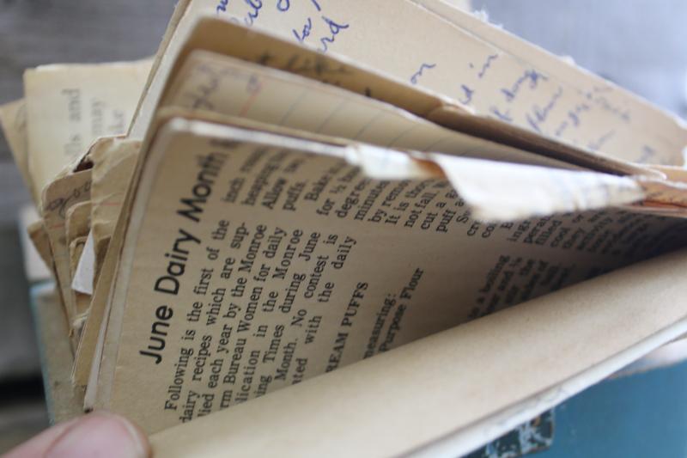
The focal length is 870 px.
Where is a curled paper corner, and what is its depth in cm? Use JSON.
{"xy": [502, 183], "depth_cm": 21.9}
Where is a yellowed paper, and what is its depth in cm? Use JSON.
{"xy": [319, 110], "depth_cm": 23.3}
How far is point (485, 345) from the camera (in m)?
0.275
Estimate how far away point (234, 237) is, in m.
0.248
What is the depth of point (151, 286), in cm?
24.9
